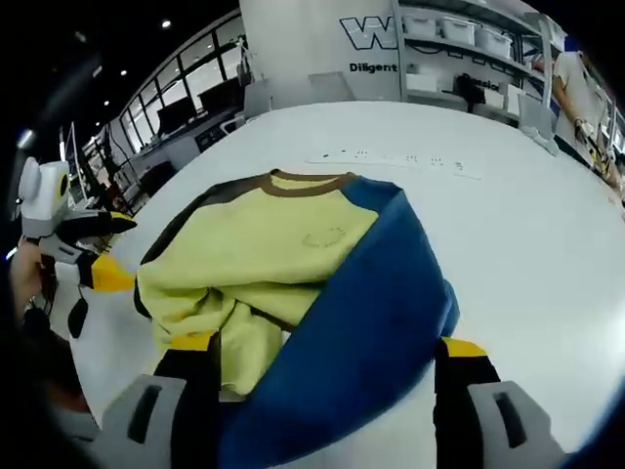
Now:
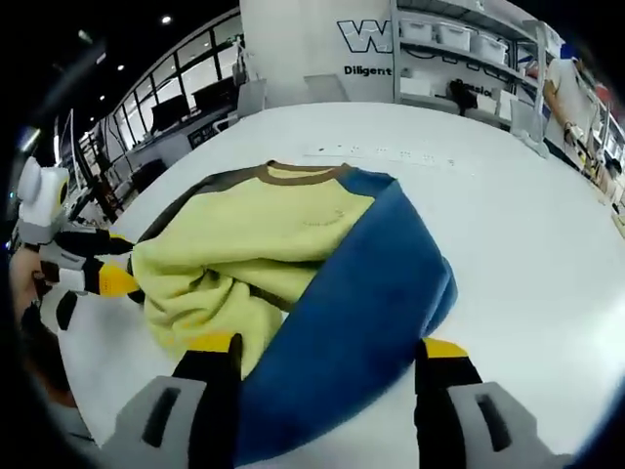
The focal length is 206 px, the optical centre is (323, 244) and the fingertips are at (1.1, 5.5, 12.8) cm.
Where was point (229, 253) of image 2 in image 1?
[232, 273]
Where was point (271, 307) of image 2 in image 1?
[273, 327]
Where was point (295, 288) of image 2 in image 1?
[296, 311]
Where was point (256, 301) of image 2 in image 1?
[257, 322]
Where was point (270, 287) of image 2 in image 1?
[271, 310]
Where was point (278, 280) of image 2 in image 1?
[280, 303]
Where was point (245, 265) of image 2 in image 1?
[247, 287]
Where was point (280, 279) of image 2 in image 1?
[282, 302]
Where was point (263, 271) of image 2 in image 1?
[265, 293]
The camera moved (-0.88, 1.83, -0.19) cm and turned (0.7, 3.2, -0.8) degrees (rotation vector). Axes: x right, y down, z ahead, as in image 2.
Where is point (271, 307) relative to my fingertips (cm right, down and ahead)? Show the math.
In image 1: (273, 327)
Lens distortion: too large to triangulate
Depth ≈ 14.2 cm
Right of the camera ≈ -3.8 cm
Down from the camera ≈ 4.6 cm
Offset = (right, down, depth) - fingertips = (-3.8, 4.6, 14.2) - (1.1, 5.5, 12.8) = (-4.9, -0.9, 1.4) cm
Would the fingertips close on that exact spot? maybe
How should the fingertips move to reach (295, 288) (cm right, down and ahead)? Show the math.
In image 1: (296, 311)
Lens distortion: small
Without the rotation = (296, 311) rotated by (-0.7, -3.2, 0.8) degrees = (283, 314)
Disparity in y = 314 - 288 = 26 px
Pixels from centre = 314 - 244 = 70 px
Depth = (focal length × move down - pixels from centre × move ahead) / disparity = (206 × 1.83 - 70 × (-0.19)) / 26 = (376.98 - (-13.3)) / 26 = 390.28 / 26 = 15.0 cm
Right of the camera = (x - centre x) × depth / focal length = (295 - 323) × 15.0 / 206 = -2.0 cm
Down from the camera = (y - centre y) × depth / focal length = (288 - 244) × 15.0 / 206 = 3.2 cm
Offset = (right, down, depth) - fingertips = (-2.0, 3.2, 15.0) - (1.1, 5.5, 12.8) = (-3.1, -2.3, 2.2) cm
Would the fingertips close on that exact spot? no
